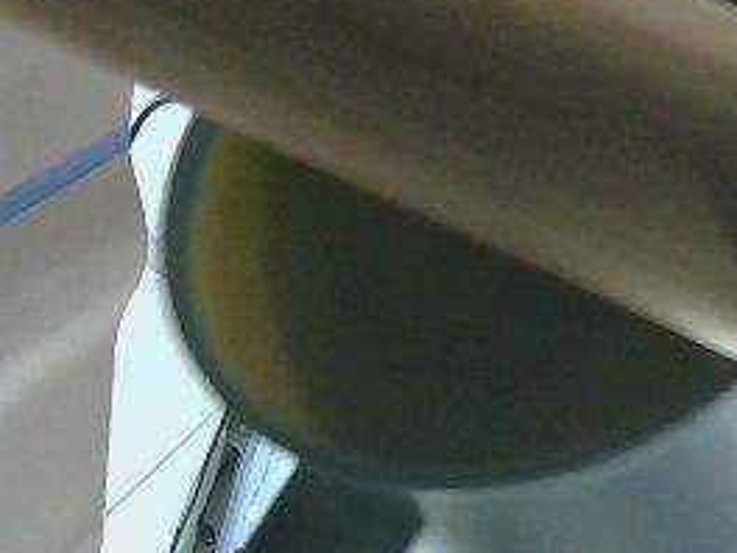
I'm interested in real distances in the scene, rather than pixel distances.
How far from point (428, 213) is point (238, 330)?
0.131ft

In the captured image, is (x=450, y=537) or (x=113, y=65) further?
(x=450, y=537)

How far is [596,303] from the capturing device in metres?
0.139

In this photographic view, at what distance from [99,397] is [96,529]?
83 millimetres

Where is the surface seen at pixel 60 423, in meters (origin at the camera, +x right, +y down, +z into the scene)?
(-0.121, 0.058, 0.522)

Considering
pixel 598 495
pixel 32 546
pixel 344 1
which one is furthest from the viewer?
pixel 32 546

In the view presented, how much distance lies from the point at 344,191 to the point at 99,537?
484 millimetres

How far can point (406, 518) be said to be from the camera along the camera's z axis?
0.145 meters

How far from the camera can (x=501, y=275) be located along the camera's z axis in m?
0.144

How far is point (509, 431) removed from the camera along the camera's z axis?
0.139m

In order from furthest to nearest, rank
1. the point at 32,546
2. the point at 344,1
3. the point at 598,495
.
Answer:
the point at 32,546 > the point at 598,495 > the point at 344,1

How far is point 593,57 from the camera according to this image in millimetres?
96

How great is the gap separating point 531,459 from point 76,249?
1.215 ft

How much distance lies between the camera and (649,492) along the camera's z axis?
0.422 feet

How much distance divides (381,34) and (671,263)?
0.028m

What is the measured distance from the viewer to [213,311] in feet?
0.465

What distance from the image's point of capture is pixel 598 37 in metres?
0.096

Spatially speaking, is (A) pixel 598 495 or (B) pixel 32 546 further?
(B) pixel 32 546

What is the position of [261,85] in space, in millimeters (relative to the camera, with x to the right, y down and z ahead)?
(-8, -15, 106)

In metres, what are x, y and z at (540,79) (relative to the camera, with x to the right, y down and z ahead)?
(0.013, -0.015, 0.097)

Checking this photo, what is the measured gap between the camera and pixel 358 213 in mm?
147

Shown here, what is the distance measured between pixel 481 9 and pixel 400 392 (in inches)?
2.12
